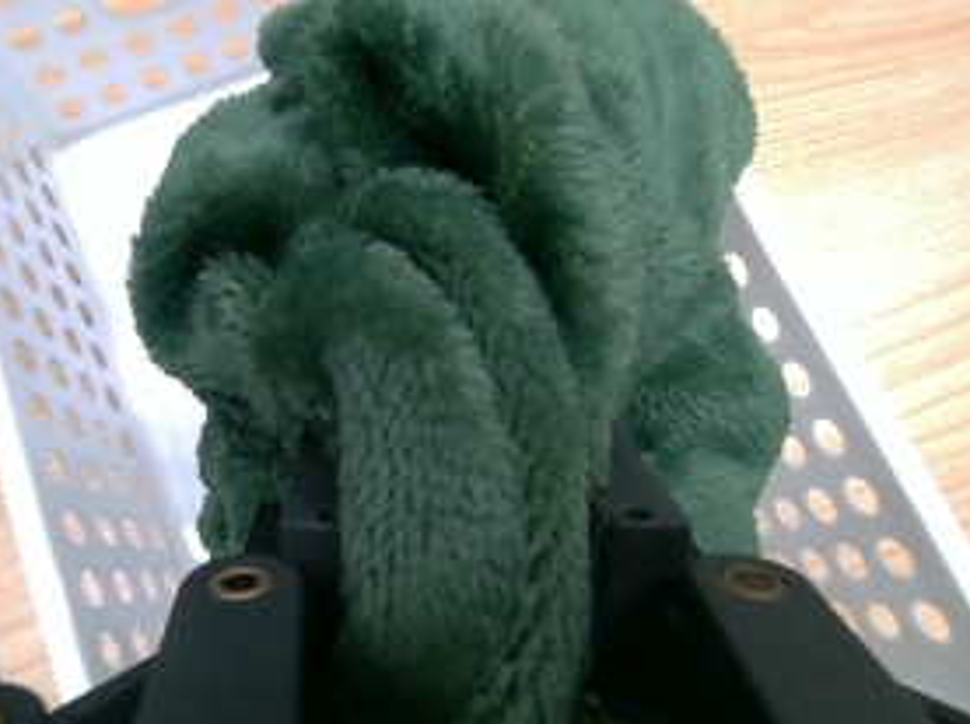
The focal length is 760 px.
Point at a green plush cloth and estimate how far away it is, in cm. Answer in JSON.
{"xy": [456, 351], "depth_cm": 6.8}
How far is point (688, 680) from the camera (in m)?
0.071
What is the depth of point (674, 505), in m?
0.079
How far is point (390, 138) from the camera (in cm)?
8.5
